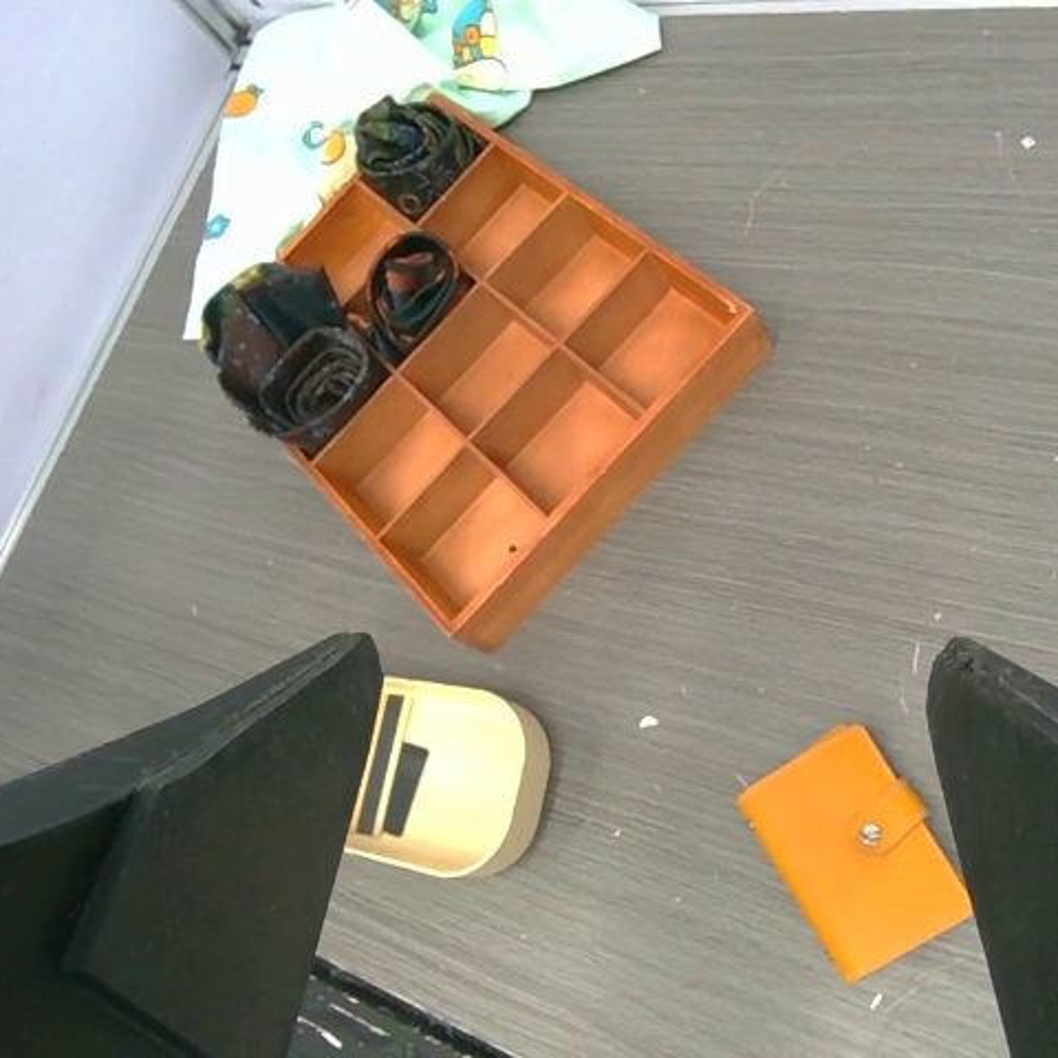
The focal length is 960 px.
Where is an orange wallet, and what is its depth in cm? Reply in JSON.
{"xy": [836, 814], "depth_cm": 47.6}
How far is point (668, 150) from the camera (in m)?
0.679
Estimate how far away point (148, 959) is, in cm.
8.4
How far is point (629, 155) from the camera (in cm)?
69.1
